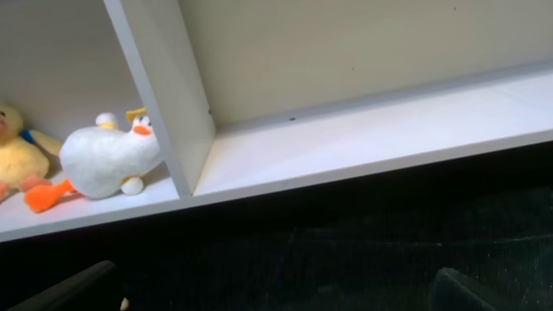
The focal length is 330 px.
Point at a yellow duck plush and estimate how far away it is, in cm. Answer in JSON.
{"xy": [11, 156], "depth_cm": 40.2}
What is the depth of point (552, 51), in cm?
45.9
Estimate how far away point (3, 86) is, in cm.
43.2
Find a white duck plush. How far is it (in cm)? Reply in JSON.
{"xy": [109, 155], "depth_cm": 33.3}
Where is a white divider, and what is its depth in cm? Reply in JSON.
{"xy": [143, 8], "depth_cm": 28.8}
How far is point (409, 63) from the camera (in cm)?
45.8
